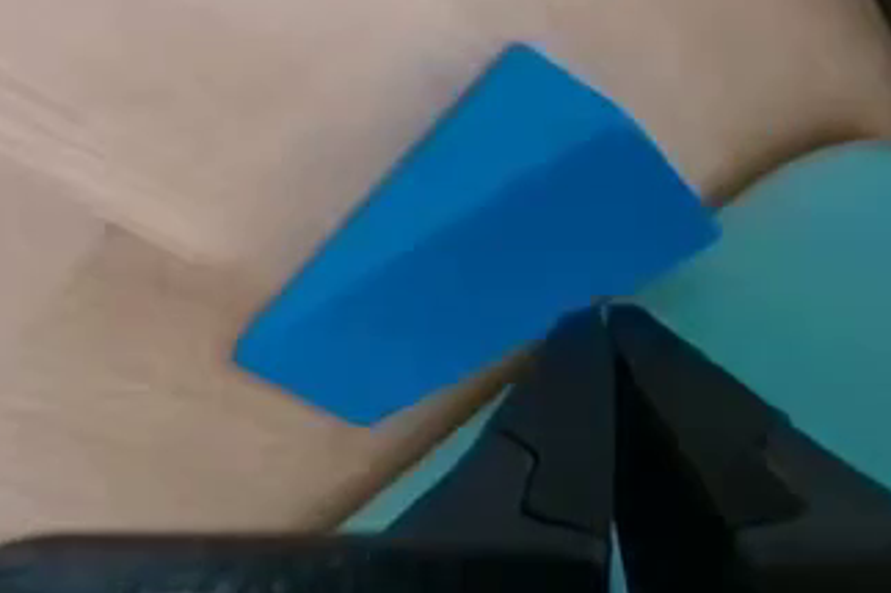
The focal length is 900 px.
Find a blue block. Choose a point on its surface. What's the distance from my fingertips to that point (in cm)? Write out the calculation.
Where the fingertips would meet: at (584, 362), depth ≈ 10.9 cm
Blue block: at (459, 238), depth ≈ 12.3 cm
Forward = object depth − fingertip depth = 12.3 − 10.9 = 1.4 cm
Right of the fingertips ≈ -1.6 cm
Down from the fingertips ≈ -1.5 cm
Straight-line distance = √(forward² + right² + down²) = √(1.4² + (-1.6)² + (-1.5)²) = 2.6 cm
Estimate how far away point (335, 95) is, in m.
0.110
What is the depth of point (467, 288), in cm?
12.9
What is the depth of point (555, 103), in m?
0.120
